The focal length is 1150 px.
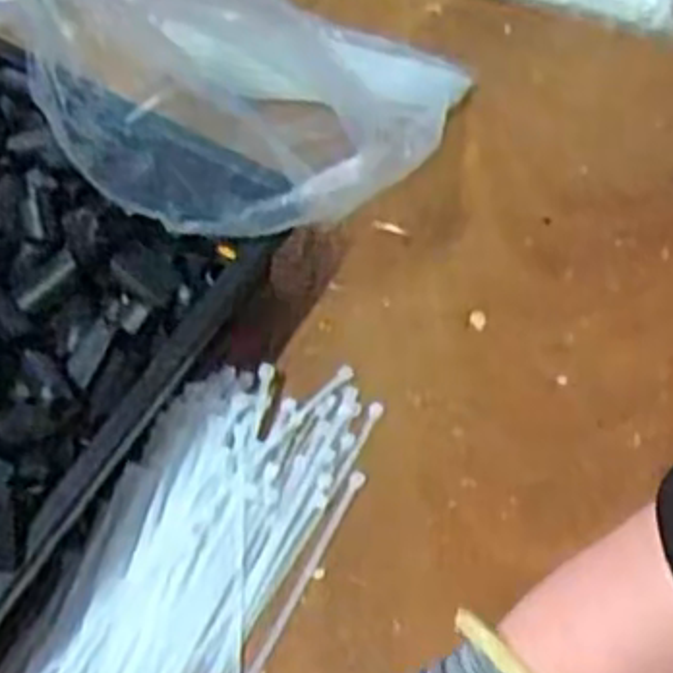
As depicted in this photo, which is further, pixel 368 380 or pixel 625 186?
pixel 625 186

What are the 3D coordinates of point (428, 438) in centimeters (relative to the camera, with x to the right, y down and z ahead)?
(4.5, 4.9, 55.4)

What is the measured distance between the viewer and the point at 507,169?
0.628 metres

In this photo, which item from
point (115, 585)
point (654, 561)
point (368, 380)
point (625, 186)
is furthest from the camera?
point (625, 186)

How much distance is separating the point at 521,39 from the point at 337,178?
0.212m

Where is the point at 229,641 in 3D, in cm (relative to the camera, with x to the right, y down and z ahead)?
(-4.6, 13.2, 50.2)

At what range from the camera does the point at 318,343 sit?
575mm

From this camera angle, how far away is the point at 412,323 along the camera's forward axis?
0.585m

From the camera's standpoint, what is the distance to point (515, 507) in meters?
0.539

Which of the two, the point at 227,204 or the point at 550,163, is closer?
the point at 227,204

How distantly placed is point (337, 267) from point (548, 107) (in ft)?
0.520

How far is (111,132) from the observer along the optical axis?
54.1 cm

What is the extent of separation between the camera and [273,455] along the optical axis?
0.543 meters

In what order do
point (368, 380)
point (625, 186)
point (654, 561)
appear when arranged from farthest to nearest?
point (625, 186) > point (368, 380) > point (654, 561)

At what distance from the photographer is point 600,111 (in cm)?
64.9

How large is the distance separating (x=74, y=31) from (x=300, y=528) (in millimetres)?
267

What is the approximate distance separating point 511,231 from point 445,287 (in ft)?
0.168

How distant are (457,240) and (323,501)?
163mm

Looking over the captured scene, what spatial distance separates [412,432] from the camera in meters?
0.555

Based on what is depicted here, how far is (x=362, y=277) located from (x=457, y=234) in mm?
57

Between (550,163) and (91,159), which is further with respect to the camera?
(550,163)

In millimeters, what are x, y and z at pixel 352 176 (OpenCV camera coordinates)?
(8, -72, 526)

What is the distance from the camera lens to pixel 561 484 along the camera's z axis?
1.793 ft
